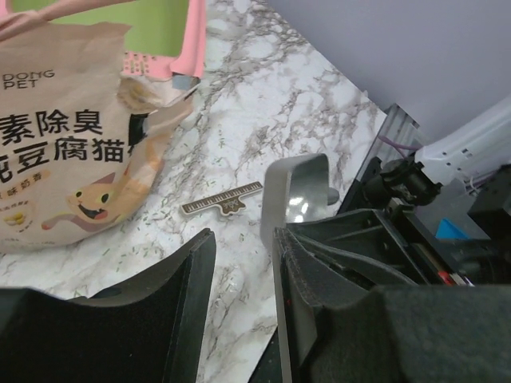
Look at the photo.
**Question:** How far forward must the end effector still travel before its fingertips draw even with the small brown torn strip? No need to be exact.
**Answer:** 23 cm.

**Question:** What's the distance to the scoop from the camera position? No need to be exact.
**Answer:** 27 cm.

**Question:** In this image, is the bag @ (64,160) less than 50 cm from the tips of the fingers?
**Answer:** Yes.

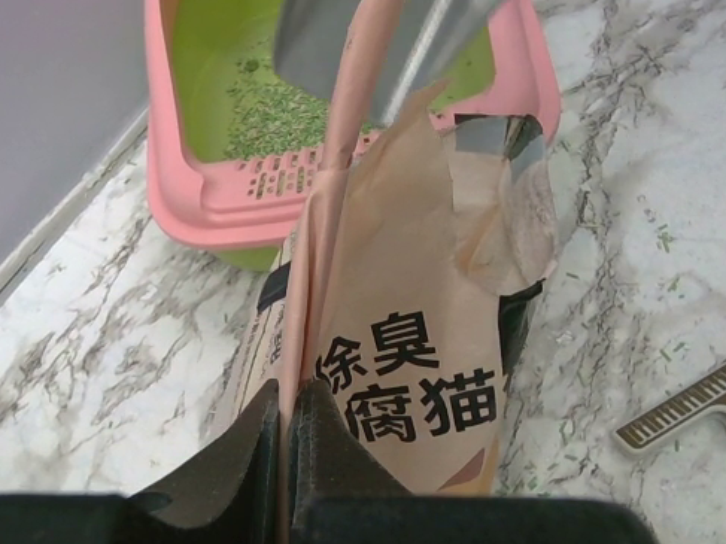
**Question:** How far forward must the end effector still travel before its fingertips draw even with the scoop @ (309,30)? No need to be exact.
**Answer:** 13 cm.

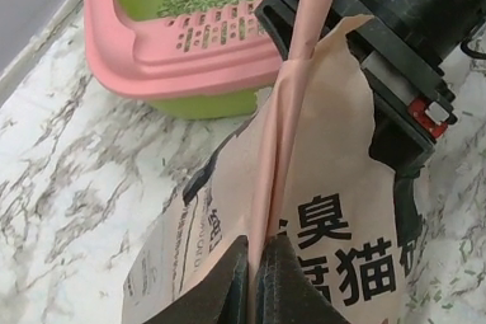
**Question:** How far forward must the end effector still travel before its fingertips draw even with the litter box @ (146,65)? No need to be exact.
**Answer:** 20 cm.

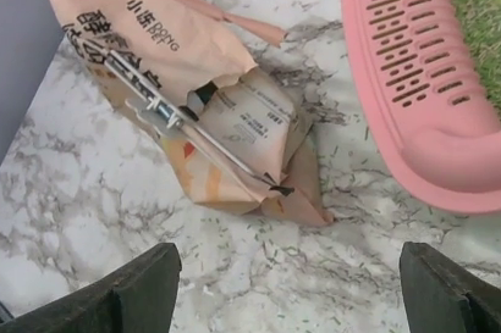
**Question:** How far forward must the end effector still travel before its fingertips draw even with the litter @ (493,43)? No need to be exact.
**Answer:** 25 cm.

